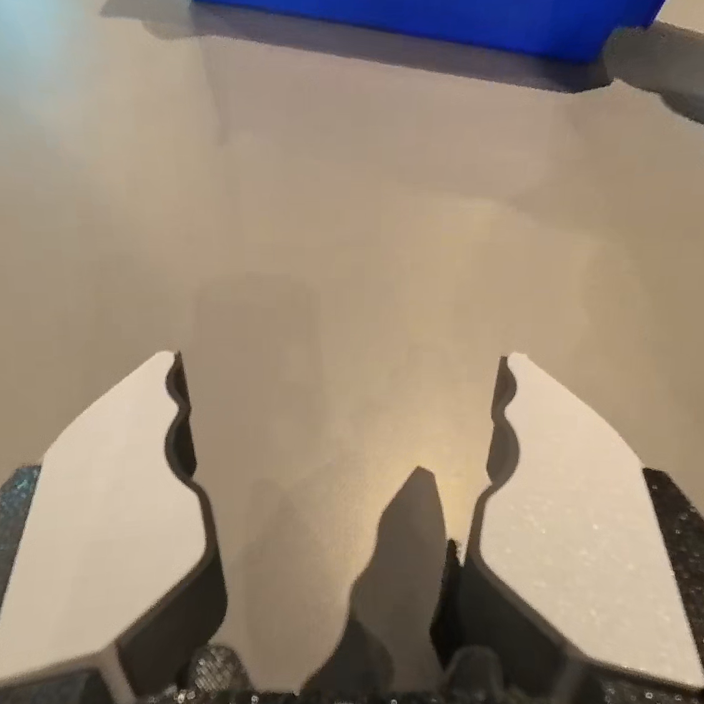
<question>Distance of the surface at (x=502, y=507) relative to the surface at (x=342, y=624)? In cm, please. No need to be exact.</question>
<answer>9 cm</answer>
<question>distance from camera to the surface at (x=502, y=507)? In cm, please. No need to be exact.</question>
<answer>8 cm</answer>
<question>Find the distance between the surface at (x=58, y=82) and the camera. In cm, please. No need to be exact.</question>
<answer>27 cm</answer>
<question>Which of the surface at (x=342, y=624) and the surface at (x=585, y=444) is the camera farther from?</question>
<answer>the surface at (x=342, y=624)</answer>
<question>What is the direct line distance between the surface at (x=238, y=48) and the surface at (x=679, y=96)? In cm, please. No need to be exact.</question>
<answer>28 cm</answer>
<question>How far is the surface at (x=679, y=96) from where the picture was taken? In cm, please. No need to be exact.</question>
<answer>34 cm</answer>
